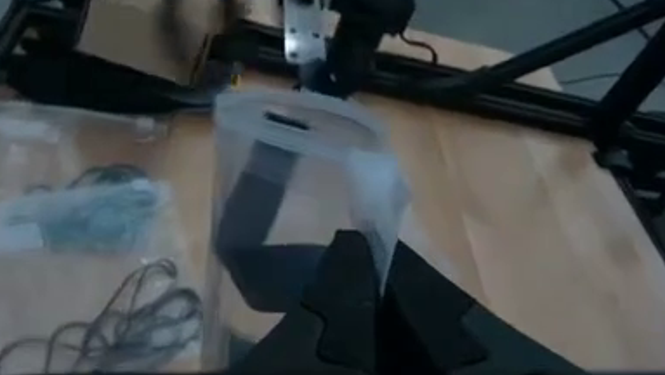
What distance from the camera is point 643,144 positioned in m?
0.783

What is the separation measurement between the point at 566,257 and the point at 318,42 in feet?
1.244

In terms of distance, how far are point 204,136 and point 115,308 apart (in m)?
0.204

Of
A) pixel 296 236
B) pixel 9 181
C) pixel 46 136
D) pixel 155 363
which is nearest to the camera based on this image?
pixel 296 236

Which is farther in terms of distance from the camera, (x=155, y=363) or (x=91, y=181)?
(x=91, y=181)

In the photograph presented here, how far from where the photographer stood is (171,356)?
39.5cm

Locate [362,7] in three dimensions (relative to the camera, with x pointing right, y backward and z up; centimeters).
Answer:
(3.2, -59.8, 19.4)

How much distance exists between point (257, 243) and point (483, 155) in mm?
574

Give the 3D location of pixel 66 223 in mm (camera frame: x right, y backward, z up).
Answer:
(-204, -426, -27)

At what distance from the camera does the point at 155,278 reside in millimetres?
429

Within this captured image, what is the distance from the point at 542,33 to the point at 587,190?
7.592ft

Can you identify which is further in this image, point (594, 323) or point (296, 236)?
point (594, 323)

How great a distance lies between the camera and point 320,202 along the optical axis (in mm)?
122

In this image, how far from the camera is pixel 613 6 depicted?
3321 millimetres

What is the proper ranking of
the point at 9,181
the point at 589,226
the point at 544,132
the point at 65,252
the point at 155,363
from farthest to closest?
1. the point at 544,132
2. the point at 589,226
3. the point at 9,181
4. the point at 65,252
5. the point at 155,363

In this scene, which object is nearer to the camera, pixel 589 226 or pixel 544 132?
pixel 589 226

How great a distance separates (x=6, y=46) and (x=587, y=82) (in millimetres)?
2540

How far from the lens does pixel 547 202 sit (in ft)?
2.124

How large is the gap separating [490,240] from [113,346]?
0.366m

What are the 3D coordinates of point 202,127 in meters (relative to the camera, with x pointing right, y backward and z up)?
(-0.131, -0.559, 0.060)

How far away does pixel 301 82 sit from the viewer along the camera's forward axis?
2.077 feet

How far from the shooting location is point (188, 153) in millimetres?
532

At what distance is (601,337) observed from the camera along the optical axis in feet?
1.748
